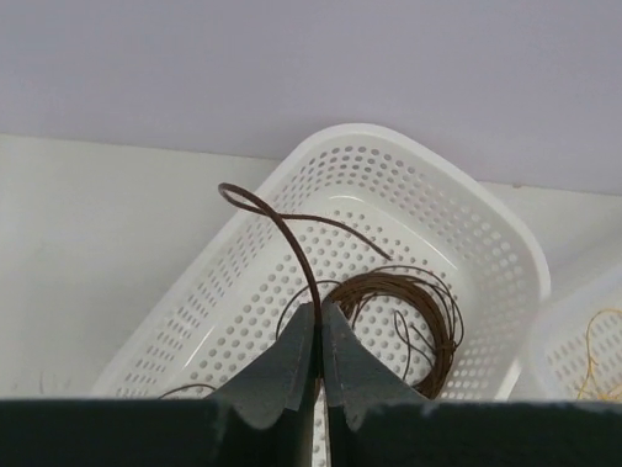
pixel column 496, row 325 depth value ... 16.2 inches.
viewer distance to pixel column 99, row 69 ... 14.8 inches.
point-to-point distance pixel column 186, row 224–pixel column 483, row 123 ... 11.0 inches.
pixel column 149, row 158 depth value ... 18.6 inches.
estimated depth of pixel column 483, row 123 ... 16.5 inches.
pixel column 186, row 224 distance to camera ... 17.8 inches.
